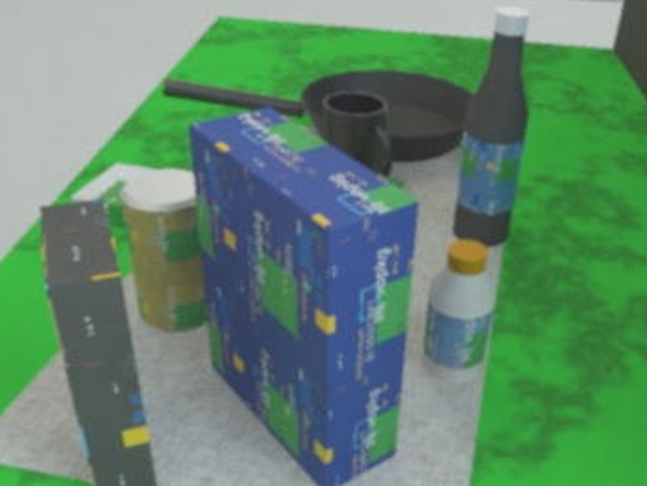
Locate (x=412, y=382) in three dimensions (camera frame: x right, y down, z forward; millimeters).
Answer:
(71, 111, 584)

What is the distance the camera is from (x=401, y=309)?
1.464ft

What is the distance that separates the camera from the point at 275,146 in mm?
466

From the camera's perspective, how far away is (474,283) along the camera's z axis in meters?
0.543

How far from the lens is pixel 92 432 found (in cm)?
45.4

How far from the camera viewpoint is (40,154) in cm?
263.2

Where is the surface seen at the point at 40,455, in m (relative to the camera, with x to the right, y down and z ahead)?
(-0.190, 0.144, 0.524)

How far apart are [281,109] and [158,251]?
41.8cm

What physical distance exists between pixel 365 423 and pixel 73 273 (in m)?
0.200

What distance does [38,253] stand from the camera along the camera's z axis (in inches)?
29.16

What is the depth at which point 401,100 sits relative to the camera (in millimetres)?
1084

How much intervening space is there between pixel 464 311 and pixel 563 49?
3.205 ft

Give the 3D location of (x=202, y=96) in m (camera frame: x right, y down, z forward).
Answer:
(-0.145, -0.179, 0.943)

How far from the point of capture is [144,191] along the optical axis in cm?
59.0

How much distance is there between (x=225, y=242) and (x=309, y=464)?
6.23 inches

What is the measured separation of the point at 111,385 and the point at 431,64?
95.3 cm

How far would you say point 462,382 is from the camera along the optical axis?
1.911ft
